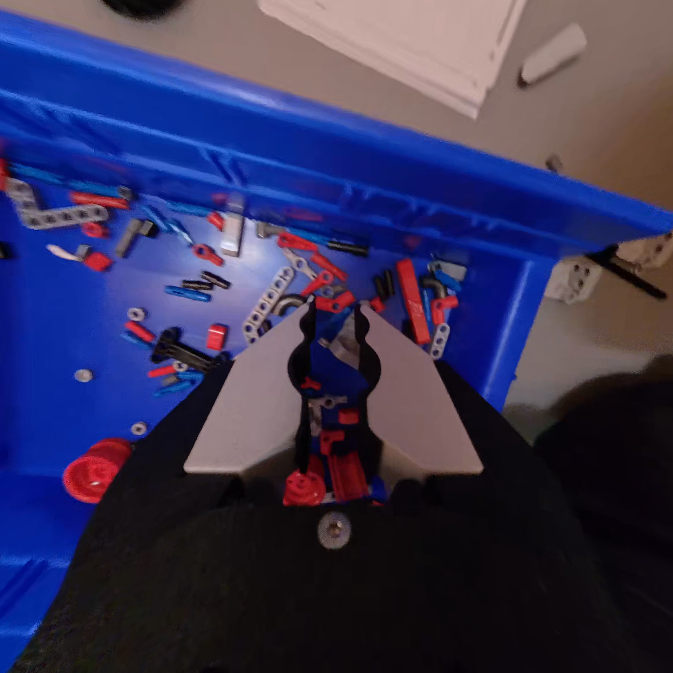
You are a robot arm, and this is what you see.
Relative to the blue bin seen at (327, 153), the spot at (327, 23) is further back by 6.7cm.
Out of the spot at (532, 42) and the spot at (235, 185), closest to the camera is the spot at (235, 185).
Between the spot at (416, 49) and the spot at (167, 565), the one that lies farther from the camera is the spot at (416, 49).
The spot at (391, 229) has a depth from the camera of 12.7cm.
